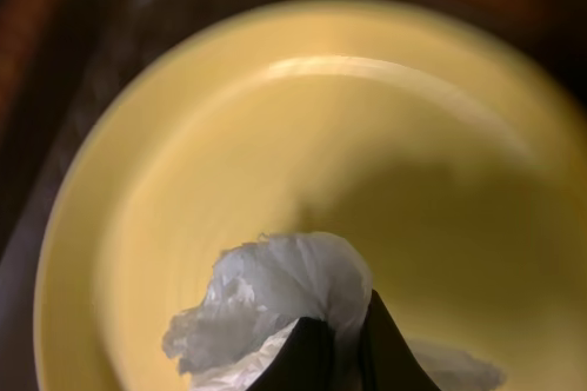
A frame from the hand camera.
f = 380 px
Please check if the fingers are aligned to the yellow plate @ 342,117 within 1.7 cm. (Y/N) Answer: N
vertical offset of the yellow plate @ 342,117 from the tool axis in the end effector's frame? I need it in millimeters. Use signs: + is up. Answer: 40
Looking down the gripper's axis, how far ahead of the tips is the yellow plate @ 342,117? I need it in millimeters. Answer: 49
